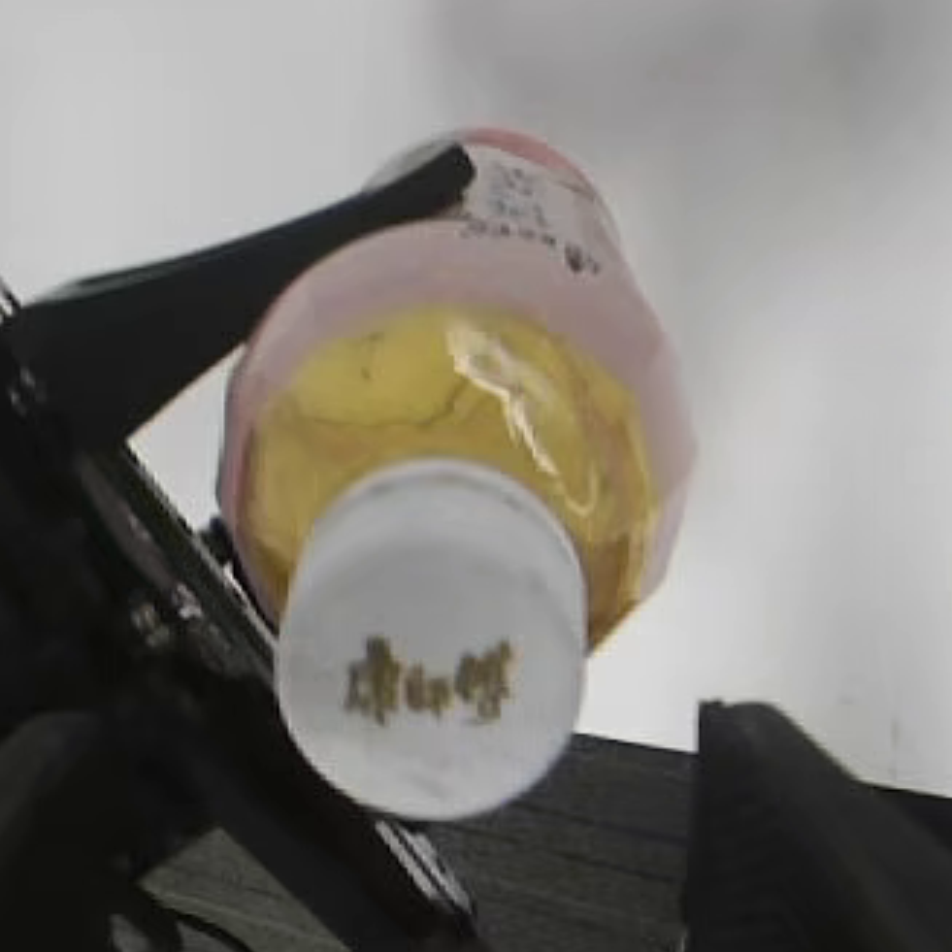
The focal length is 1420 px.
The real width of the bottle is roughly 5.8 centimeters.
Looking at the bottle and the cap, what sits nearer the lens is the cap.
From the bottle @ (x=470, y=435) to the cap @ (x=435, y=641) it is 3.0 centimeters.
